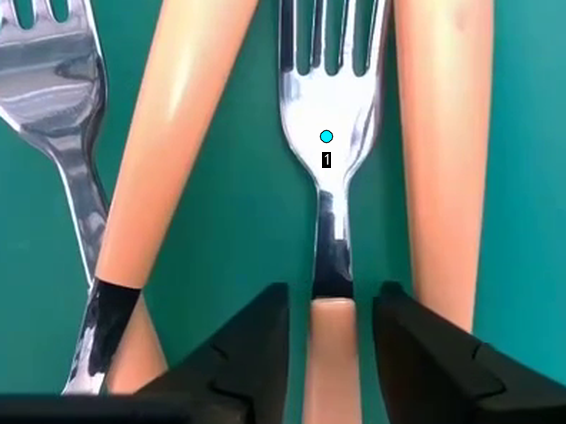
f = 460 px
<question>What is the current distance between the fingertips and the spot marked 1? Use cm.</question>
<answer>The spot marked 1 is 3.9 centimeters away.</answer>
